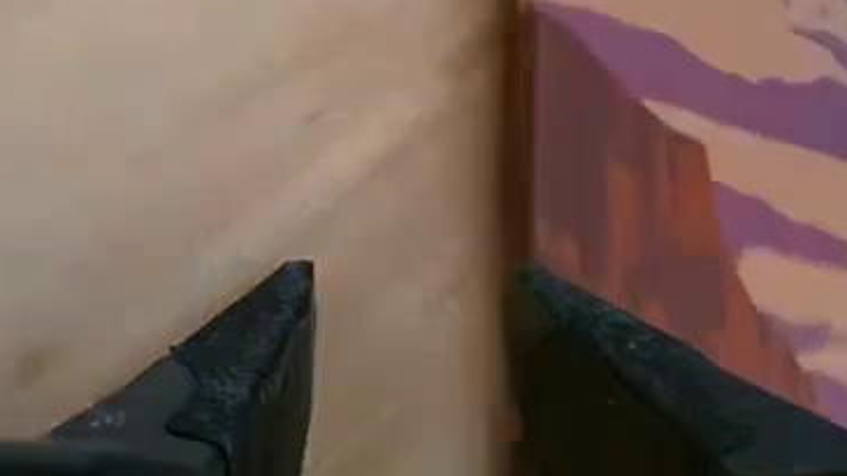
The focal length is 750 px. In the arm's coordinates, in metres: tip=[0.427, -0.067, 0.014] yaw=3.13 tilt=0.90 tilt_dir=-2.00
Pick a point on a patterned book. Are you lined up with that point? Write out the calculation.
Patterned book: at (792, 131)
Spot straight below the gripper: (364, 302)
Gap right in the picture ≈ 0.086 m
Gap up in the picture ≈ 0.039 m
Picture right, in the arm's axes = (cos(yaw), sin(yaw)) = (cos(3.13), sin(3.13)) = (-1.000, 0.012)
Picture up, in the arm's axes = (-sin(yaw), cos(yaw)) = (-0.012, -1.000)
Move = gap right × picture right + gap up × picture up = 0.086 × (-1.000, 0.012) + 0.039 × (-0.012, -1.000) = (-0.086, -0.038) m
Target = tip + move = (0.427, -0.067) + (-0.086, -0.038) = (0.341, -0.105) m
Length of the move = √((-0.086)² + (-0.038)²) = 0.094 m
Lined up (within 0.02 m)? 0.094 ≥ 0.02, so no
